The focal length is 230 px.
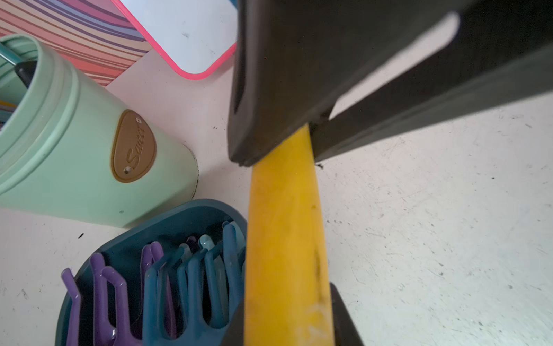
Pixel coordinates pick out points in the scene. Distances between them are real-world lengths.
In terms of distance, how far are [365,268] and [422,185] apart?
0.279 ft

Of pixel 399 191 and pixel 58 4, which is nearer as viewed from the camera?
pixel 399 191

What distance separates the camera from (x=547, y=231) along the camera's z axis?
0.547ft

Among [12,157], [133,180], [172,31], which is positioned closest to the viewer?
[12,157]

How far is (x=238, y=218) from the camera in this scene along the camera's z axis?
169mm

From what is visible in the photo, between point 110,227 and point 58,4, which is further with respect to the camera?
point 58,4

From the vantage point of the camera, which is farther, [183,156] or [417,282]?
[183,156]

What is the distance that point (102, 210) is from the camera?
0.19 metres

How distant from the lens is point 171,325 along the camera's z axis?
6.84 inches

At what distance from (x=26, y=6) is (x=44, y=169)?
0.32 metres

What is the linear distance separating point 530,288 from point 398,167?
118mm

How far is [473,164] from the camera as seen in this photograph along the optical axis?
0.19m

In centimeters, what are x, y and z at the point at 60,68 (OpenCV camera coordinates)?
(-13.0, -6.0, 14.5)

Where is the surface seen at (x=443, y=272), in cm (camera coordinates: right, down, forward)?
(13.1, 7.2, 17.8)

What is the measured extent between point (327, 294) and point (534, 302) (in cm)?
19.7

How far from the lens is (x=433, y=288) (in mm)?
177

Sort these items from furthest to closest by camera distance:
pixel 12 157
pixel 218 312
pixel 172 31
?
1. pixel 172 31
2. pixel 218 312
3. pixel 12 157

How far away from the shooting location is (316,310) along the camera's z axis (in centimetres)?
6.2

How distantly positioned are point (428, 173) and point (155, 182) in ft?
0.79

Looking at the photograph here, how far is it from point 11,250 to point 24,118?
1.004 ft

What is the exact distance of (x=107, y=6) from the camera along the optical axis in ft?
1.12

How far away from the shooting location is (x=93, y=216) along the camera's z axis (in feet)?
0.65

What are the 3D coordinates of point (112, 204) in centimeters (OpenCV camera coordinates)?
(-13.0, 2.3, 19.3)
